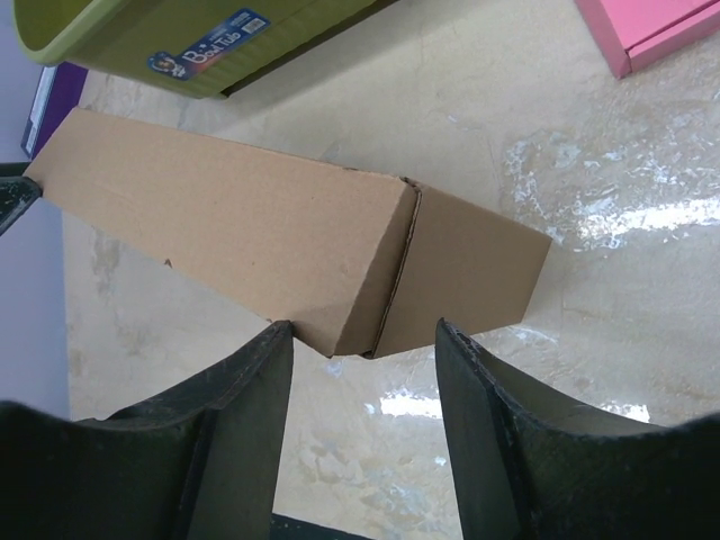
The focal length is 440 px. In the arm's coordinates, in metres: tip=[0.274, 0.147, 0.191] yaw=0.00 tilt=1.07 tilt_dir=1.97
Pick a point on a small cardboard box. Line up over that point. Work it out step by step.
Small cardboard box: pixel (351, 253)
Where the gripper would land: (365, 330)
Error right in the picture ≈ -0.002 m
Error up in the picture ≈ 0.026 m
Picture right, in the arm's axes = (cos(yaw), sin(yaw)) = (cos(0.00), sin(0.00)) = (1.000, 0.000)
Picture up, in the arm's axes = (-sin(yaw), cos(yaw)) = (0.000, 1.000)
Move = error right · picture right + error up · picture up = -0.002 · (1.000, 0.000) + 0.026 · (0.000, 1.000) = (-0.002, 0.026) m
Target = tip + move = (0.274, 0.147) + (-0.002, 0.026) = (0.272, 0.173) m
Length of the move = √((-0.002)² + 0.026²) = 0.026 m
Lined up before moving (within 0.02 m)? 0.026 ≥ 0.02, so no
